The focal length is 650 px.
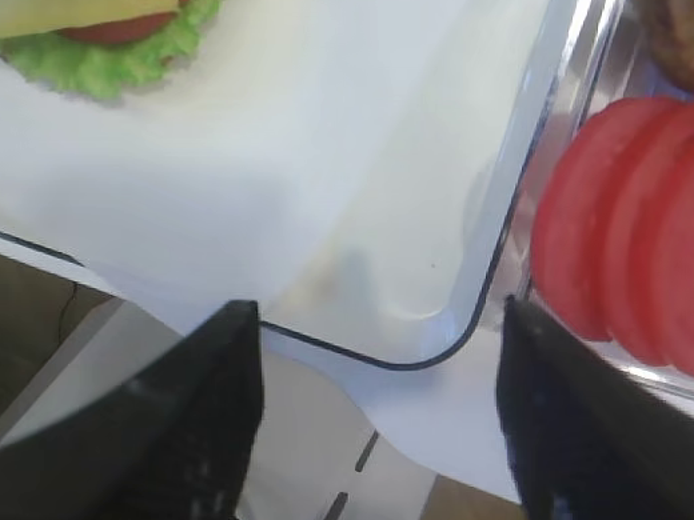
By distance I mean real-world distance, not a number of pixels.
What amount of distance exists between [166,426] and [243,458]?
4.1 cm

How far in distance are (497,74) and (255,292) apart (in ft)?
0.416

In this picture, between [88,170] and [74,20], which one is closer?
[74,20]

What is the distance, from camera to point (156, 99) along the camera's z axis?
261 millimetres

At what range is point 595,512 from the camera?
7.4cm

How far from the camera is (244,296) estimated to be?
26.7cm

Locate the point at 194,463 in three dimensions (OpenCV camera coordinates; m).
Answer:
(-0.020, 0.026, 0.088)

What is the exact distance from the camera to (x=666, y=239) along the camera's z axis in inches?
7.21

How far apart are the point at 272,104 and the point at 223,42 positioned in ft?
0.100

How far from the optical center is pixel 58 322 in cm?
134.2

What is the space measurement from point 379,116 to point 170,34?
0.080 meters

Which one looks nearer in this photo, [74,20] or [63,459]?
[63,459]

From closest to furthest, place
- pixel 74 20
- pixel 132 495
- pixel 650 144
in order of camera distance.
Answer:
pixel 132 495, pixel 650 144, pixel 74 20

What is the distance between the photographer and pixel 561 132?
0.717 feet

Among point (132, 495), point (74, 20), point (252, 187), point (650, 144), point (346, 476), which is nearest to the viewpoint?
point (132, 495)

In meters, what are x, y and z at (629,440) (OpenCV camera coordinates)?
(0.030, 0.019, 0.071)

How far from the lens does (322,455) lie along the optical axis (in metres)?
0.719

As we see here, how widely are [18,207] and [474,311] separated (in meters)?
0.194

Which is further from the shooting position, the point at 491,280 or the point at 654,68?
the point at 491,280

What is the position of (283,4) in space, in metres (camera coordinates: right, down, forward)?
(-0.024, -0.096, 0.242)

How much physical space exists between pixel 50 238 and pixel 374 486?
0.601m

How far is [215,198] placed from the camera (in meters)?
0.264

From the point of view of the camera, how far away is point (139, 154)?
0.876 ft
